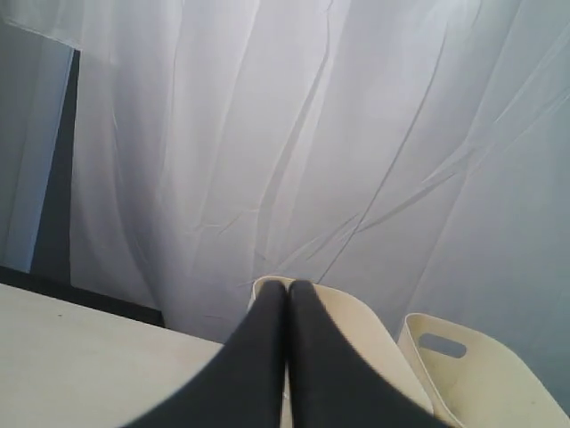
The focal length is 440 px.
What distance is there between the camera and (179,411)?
61 mm

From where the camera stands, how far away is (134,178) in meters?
0.805

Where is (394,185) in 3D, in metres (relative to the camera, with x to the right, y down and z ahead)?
(0.186, -0.014, 0.739)

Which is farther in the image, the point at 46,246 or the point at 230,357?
the point at 46,246

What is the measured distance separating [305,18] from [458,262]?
1.599ft

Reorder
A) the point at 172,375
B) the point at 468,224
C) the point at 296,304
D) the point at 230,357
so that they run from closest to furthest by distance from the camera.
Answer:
1. the point at 230,357
2. the point at 296,304
3. the point at 172,375
4. the point at 468,224

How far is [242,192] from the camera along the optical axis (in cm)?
75.5

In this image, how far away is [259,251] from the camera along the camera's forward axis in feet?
2.580

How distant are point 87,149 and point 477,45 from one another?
69.5 cm

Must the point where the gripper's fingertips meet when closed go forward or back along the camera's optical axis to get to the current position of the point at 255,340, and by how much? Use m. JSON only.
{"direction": "back", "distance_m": 0.035}

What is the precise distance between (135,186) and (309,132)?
1.115ft

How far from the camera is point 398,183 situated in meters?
0.738

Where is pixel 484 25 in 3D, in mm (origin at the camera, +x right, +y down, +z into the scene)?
(302, -253, 665)

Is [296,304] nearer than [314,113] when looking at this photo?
Yes

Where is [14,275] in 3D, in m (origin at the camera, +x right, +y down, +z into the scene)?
(-0.577, 0.176, 0.950)

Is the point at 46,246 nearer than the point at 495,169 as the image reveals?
No

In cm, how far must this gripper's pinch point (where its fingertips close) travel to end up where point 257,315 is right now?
2.7

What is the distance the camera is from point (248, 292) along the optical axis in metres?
0.811

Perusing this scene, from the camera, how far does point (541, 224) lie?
75.6 centimetres

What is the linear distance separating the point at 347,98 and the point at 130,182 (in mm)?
424

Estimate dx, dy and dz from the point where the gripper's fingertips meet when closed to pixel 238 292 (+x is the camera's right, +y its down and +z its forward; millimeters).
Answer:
(-86, 150, 693)

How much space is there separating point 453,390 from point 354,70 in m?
0.516

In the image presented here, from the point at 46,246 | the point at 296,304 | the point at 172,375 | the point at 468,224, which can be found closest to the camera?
the point at 296,304

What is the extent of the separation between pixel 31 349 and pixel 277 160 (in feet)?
1.411

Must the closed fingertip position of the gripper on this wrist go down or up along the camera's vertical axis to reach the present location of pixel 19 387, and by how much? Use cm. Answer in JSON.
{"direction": "down", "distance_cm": 17.4}

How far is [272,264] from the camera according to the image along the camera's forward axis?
792 mm

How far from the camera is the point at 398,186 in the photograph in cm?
73.9
